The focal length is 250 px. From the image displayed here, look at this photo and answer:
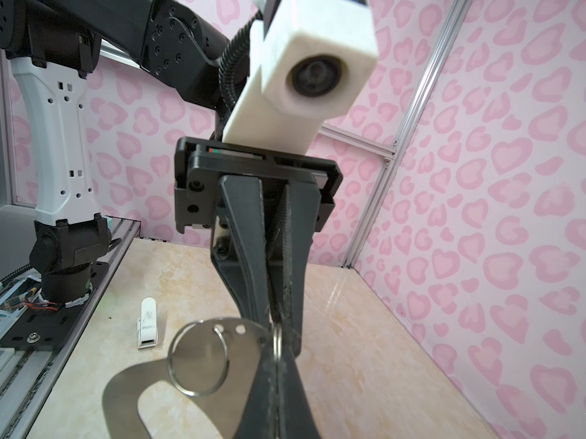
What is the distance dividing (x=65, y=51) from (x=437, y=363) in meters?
0.882

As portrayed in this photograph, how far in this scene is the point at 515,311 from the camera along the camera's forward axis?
51.3cm

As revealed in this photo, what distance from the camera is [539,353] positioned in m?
0.473

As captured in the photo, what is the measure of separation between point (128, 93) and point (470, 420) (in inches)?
38.39

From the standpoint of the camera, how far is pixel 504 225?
1.829ft

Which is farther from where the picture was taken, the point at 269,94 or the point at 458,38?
the point at 458,38

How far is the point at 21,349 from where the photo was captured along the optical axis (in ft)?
0.997

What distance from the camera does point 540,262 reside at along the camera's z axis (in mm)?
497

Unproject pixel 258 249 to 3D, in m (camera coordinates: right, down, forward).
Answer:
(-0.017, 0.013, 0.115)

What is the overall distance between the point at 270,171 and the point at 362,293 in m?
0.703

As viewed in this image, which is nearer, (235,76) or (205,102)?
(235,76)

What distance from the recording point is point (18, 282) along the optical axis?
0.384 m

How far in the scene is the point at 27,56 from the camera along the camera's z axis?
0.863ft

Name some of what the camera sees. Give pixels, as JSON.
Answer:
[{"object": "small wire ring", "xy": [277, 338]}]

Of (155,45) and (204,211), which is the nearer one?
(204,211)

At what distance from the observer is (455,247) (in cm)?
63.7

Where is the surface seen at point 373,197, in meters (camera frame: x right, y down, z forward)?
(0.271, -0.072, 0.875)

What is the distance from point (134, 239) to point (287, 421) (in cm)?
68.9
